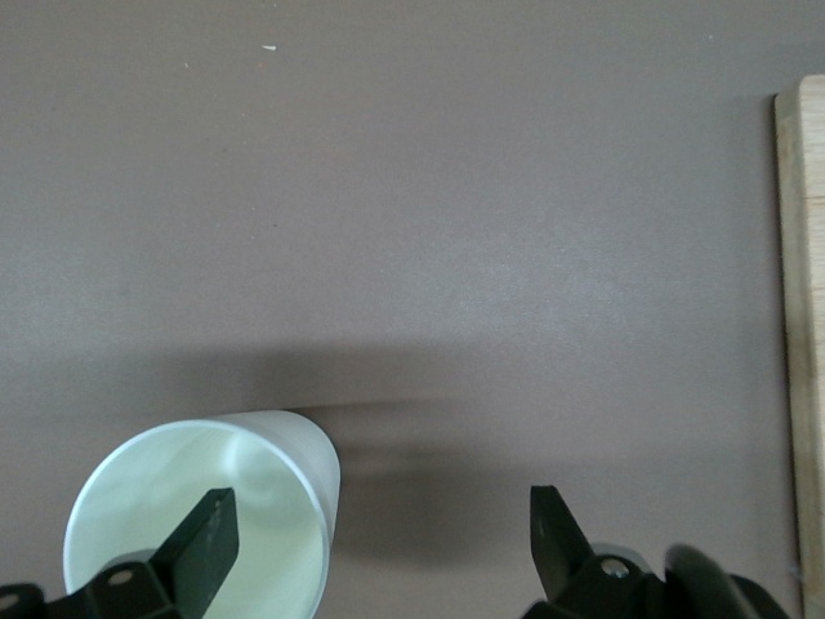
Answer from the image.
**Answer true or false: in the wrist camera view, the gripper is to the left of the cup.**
False.

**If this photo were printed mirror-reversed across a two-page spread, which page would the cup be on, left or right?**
Right.

